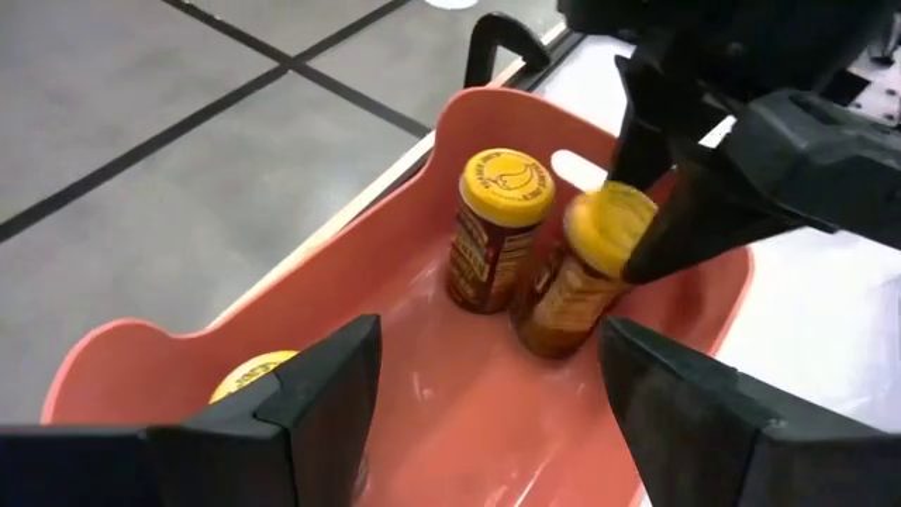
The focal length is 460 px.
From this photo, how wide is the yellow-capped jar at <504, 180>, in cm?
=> About 4.4 cm
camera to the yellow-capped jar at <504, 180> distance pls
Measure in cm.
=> About 23.9 cm
